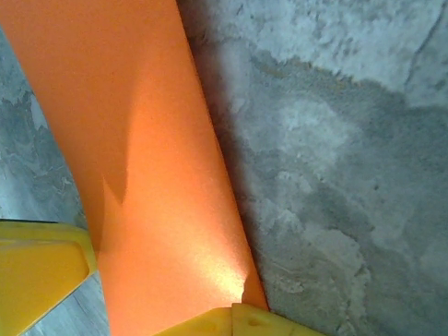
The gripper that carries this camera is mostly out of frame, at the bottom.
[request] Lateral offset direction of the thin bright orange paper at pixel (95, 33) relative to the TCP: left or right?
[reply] left
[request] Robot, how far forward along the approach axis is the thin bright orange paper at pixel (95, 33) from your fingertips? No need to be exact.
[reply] around 2 in
